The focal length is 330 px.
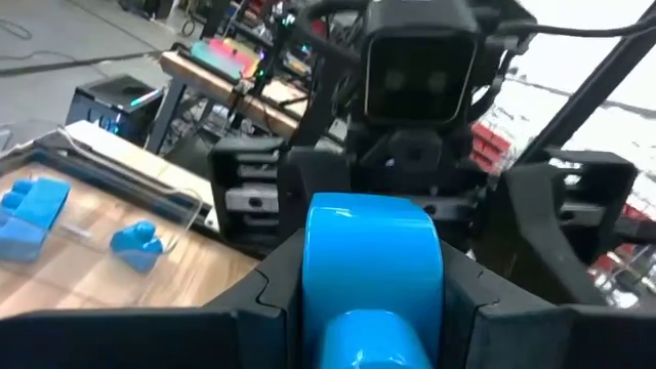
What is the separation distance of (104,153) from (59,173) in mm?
101

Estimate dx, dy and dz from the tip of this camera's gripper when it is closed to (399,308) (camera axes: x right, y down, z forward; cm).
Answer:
(0.5, 0.7, -3.8)

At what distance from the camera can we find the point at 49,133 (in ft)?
1.877

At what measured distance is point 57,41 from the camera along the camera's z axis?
298.7cm

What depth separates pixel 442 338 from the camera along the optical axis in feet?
0.249

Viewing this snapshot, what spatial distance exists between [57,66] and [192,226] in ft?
9.889

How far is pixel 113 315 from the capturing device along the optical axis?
34 millimetres

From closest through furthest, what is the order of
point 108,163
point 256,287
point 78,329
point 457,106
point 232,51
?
point 78,329
point 256,287
point 457,106
point 108,163
point 232,51

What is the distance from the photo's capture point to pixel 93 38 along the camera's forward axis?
348.1cm

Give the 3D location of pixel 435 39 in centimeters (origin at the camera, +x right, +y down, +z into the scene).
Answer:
(4.1, -5.8, 12.9)

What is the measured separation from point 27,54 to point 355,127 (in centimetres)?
350.1

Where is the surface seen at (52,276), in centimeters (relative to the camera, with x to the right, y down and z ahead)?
(-33.8, 10.8, 40.0)

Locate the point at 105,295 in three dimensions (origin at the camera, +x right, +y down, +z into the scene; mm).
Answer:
(-284, 137, 415)

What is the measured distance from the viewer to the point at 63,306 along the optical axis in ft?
1.242

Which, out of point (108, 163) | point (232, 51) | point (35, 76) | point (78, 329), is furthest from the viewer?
point (35, 76)

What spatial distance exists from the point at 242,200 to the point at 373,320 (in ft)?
0.349

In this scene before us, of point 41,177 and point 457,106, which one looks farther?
point 41,177

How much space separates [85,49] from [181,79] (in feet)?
8.102

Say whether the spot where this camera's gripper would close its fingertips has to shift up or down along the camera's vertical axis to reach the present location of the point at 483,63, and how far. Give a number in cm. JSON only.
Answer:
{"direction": "up", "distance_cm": 7.2}

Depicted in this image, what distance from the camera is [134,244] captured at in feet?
1.515

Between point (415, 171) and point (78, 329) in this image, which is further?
point (415, 171)

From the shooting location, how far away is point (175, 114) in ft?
5.269

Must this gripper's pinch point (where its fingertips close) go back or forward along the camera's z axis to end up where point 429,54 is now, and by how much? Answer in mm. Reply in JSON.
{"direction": "forward", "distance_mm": 24}

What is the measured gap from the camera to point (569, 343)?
0.041 m

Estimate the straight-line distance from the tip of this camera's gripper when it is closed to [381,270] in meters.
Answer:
0.036

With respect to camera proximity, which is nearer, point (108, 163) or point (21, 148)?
point (21, 148)

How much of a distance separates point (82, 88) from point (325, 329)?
6.068 feet
